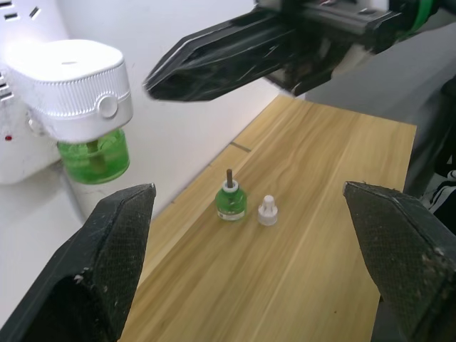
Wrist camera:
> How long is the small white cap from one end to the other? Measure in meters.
0.043 m
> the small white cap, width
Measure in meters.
0.026 m
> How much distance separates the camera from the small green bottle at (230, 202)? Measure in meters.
0.387 m
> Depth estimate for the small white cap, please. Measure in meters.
0.386 m
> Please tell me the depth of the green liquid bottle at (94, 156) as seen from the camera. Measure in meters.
0.186 m
